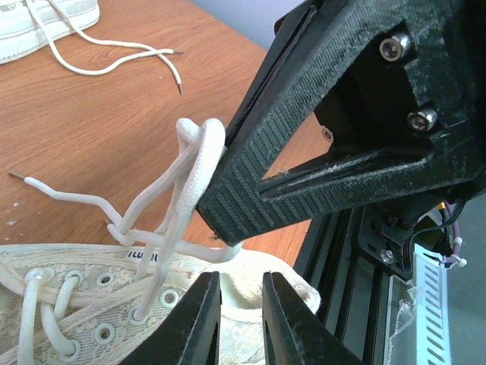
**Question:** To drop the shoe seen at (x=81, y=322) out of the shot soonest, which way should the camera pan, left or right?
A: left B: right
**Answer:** B

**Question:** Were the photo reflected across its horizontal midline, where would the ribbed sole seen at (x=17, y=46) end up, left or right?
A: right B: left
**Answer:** B

